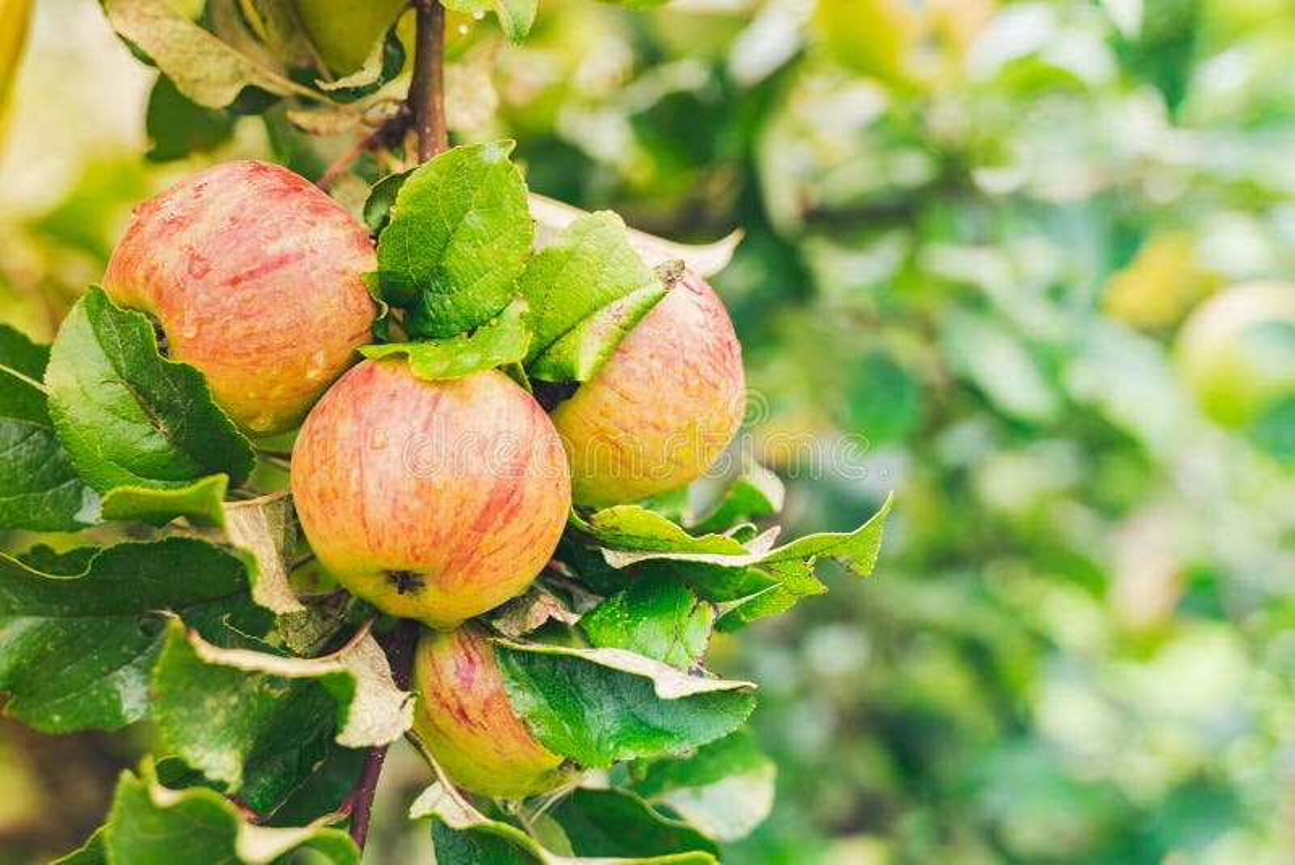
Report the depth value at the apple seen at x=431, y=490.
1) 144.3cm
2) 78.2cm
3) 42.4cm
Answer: 3
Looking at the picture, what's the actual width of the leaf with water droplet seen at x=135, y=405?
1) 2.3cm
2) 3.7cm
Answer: 2
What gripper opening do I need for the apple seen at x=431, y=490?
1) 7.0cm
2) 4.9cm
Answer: 1
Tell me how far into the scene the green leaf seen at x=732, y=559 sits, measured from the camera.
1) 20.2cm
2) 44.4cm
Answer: 2
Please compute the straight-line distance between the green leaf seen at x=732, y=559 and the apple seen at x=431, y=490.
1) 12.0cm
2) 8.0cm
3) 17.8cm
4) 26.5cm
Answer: 2
